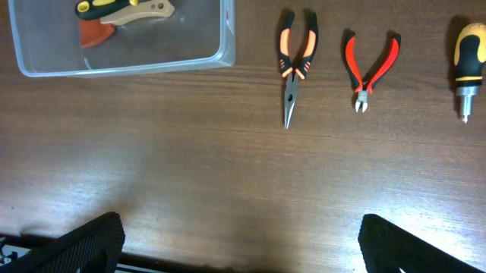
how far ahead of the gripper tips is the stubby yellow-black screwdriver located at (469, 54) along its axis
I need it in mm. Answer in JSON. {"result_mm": 243}
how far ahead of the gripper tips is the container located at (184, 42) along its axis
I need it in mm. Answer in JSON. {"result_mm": 358}
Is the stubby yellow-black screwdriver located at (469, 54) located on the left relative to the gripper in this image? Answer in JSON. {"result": false}
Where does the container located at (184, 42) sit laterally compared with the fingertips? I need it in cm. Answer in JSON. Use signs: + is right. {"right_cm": -9.4}
